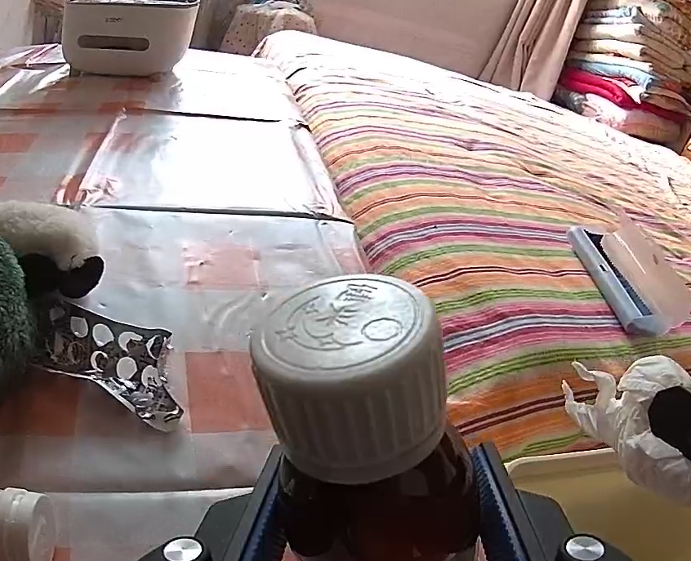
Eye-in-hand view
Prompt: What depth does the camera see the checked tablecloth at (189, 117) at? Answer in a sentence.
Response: From the viewpoint of this photo, the checked tablecloth at (189, 117) is 56.1 cm away.

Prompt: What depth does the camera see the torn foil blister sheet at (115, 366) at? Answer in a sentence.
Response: From the viewpoint of this photo, the torn foil blister sheet at (115, 366) is 22.4 cm away.

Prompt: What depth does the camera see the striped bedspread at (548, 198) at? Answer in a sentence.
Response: From the viewpoint of this photo, the striped bedspread at (548, 198) is 61.0 cm away.

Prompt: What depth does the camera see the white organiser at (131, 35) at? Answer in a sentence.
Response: From the viewpoint of this photo, the white organiser at (131, 35) is 61.0 cm away.

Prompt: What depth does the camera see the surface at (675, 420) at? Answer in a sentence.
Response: From the viewpoint of this photo, the surface at (675, 420) is 13.3 cm away.

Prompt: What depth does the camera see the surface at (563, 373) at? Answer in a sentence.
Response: From the viewpoint of this photo, the surface at (563, 373) is 32.6 cm away.

